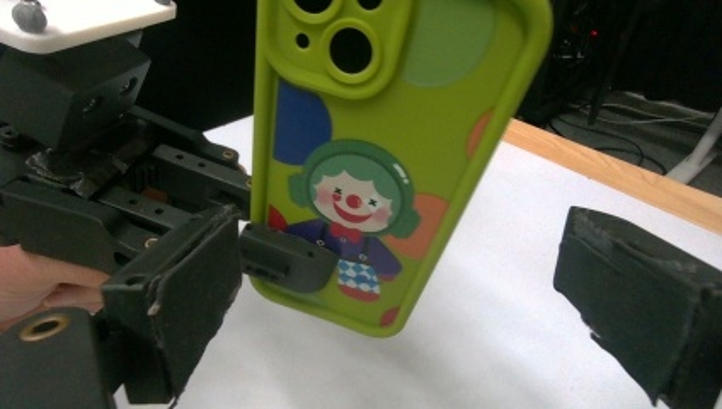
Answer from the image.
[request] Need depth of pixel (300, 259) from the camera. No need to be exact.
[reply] Around 14 cm.
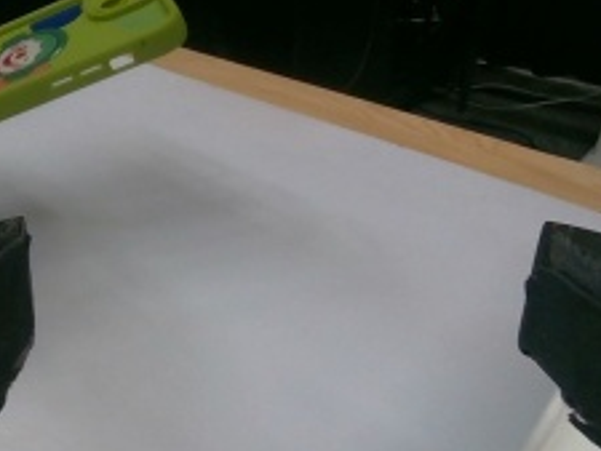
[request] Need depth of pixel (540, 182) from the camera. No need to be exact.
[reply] Around 46 cm.
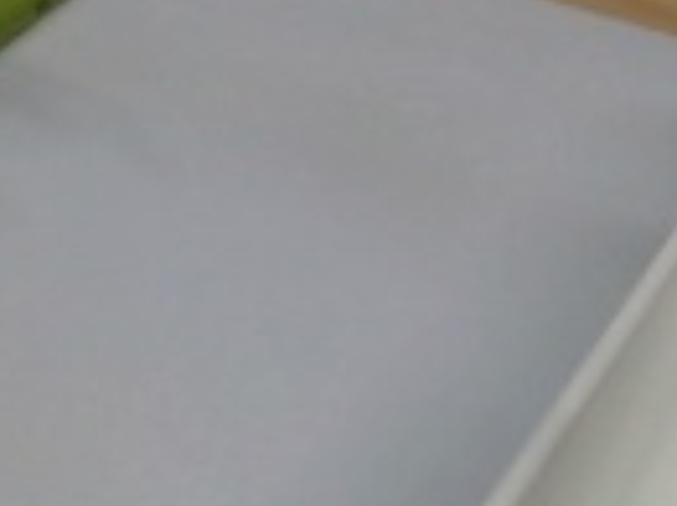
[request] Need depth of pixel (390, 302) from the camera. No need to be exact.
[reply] Around 31 cm.
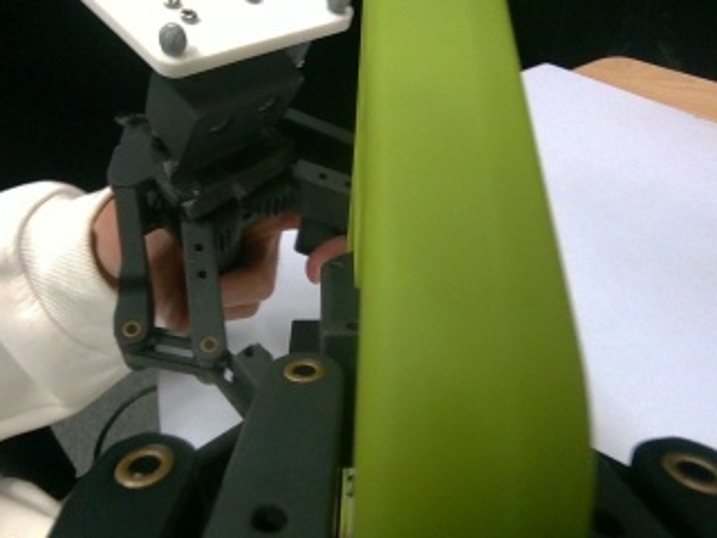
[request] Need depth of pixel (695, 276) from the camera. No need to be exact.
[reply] Around 32 cm.
